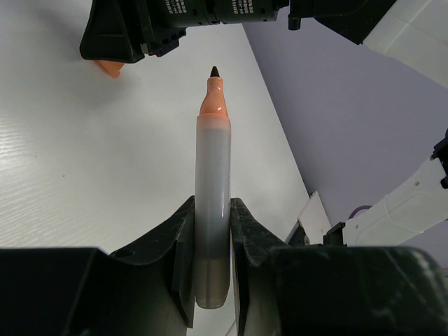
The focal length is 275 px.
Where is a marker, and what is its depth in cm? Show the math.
Pixel: (212, 148)
Opposite edges: (195, 187), (229, 188)
Size in pixels = sqrt((229 - 195)**2 + (188 - 187)**2) = 34 px
Real size ~ 1.5 cm
Distance = focal length * real size / size in pixels = 275 * 1.5 / 34 = 12.1 cm
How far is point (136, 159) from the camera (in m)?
0.312
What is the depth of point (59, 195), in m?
0.235
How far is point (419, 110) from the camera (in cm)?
61.8
